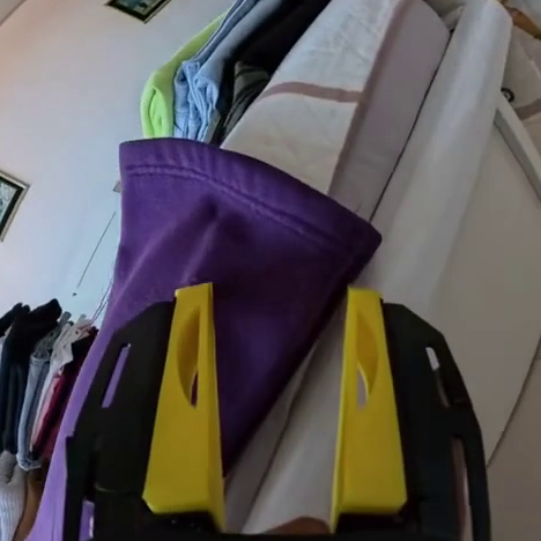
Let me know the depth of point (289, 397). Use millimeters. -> 171 mm
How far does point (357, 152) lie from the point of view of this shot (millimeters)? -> 204 mm
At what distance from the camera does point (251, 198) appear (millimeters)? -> 182 mm
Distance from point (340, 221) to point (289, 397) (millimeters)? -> 99 mm
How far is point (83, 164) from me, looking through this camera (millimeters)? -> 2052 mm
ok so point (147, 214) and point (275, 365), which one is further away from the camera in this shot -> point (147, 214)
